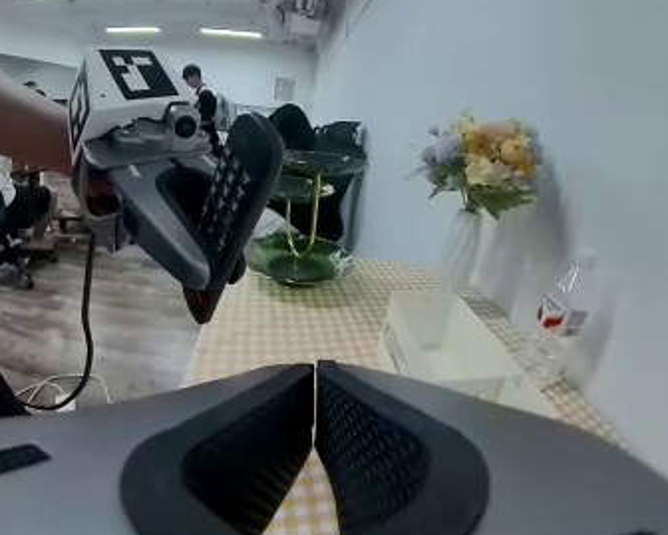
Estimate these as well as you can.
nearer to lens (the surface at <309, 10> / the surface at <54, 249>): the surface at <54, 249>
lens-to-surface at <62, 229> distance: 7 feet
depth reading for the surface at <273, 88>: 15 feet
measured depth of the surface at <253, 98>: 15 feet
